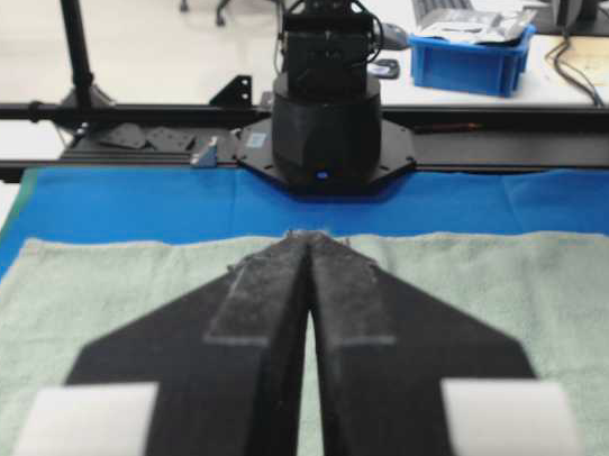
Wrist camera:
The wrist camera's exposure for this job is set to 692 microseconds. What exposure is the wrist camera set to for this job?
692 microseconds

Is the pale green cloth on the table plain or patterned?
The pale green cloth is plain, with no printed pattern on it.

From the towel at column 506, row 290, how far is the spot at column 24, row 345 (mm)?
~346 mm

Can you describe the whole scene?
A gripper with dark fingers and pale tips reaches over a table covered with blue and pale green cloth, with nothing set out on the green area. Behind it stand a black robot base and a dark frame, with a blue plastic bin and some cables at the upper right.

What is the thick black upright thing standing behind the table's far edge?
It looks like the base and lower part of a robot arm.

